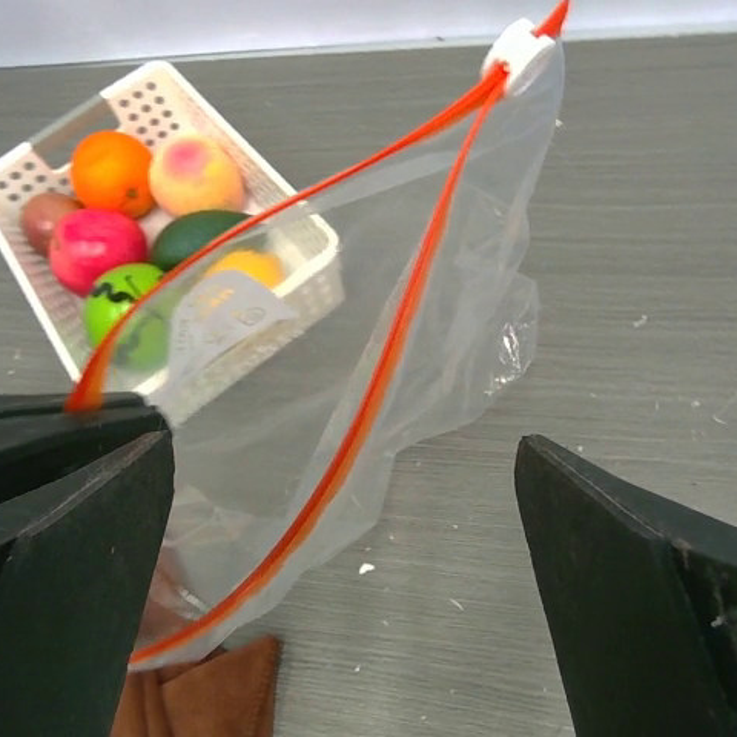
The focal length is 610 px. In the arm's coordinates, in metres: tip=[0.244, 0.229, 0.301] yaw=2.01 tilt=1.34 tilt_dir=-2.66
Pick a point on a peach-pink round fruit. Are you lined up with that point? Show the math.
Peach-pink round fruit: pixel (94, 241)
Spot straight below the gripper: (432, 591)
Offset right in the picture ≈ -0.245 m
Offset up in the picture ≈ 0.261 m
Picture right, in the arm's axes = (cos(yaw), sin(yaw)) = (cos(2.01), sin(2.01)) = (-0.425, 0.905)
Picture up, in the arm's axes = (-sin(yaw), cos(yaw)) = (-0.905, -0.425)
Move = offset right × picture right + offset up × picture up = -0.245 × (-0.425, 0.905) + 0.261 × (-0.905, -0.425) = (-0.132, -0.333) m
Target = tip + move = (0.244, 0.229) + (-0.132, -0.333) = (0.112, -0.104) m
Distance to move = √((-0.132)² + (-0.333)²) = 0.358 m
Lined up (within 0.02 m)? 0.358 ≥ 0.02, so no
